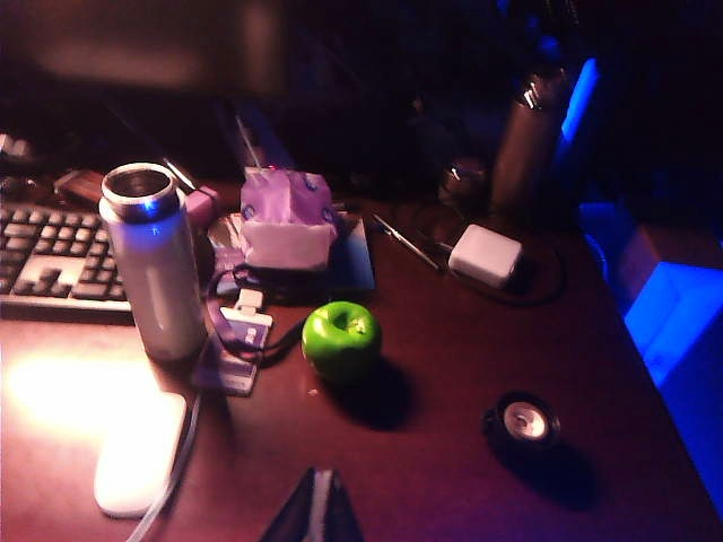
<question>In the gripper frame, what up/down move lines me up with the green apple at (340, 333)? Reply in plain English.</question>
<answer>It's 213mm down.</answer>
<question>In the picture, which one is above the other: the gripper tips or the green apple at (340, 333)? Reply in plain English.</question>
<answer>In the picture, the green apple at (340, 333) is above the gripper tips.</answer>
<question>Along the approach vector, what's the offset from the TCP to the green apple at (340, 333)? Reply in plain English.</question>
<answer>That'd be 340mm.</answer>
